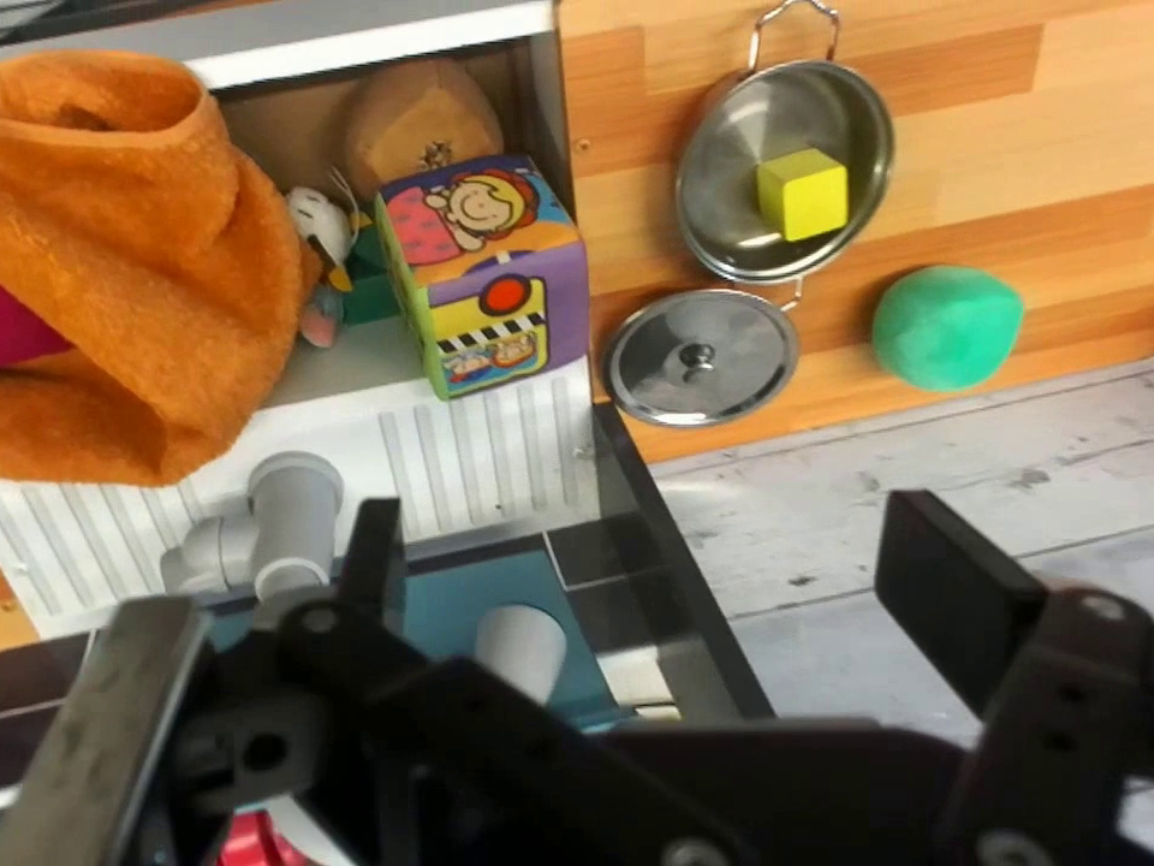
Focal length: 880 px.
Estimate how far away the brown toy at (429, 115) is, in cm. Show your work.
Physical span ≈ 7.4 cm
Edge pixels: (343, 146), (485, 96)
Apparent span = √((485 − 343)² + (146 − 96)²) = 151 px
Depth = focal length × physical span / apparent span = 880 × 7.4 / 151 = 43.1 cm
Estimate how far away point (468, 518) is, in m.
0.49
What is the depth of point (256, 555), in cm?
46.5
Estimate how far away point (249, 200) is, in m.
0.41
